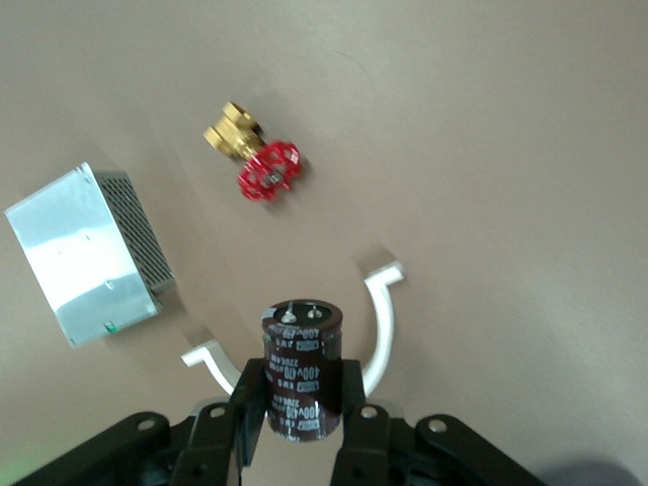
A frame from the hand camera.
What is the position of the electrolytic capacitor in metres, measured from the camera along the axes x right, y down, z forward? [-0.009, 0.044, 0.143]
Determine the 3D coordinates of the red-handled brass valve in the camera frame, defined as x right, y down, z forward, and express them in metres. [-0.047, -0.054, 0.271]
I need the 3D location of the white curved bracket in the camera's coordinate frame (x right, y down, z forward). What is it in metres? [0.041, 0.056, 0.291]
